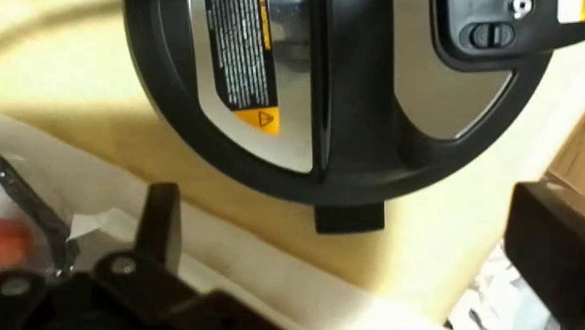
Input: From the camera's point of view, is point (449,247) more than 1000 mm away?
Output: no
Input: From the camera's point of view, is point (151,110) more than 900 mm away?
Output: no
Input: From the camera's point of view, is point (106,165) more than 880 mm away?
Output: no
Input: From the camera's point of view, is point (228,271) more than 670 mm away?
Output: no
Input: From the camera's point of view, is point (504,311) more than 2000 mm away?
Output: no
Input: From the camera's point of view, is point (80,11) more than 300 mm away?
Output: yes
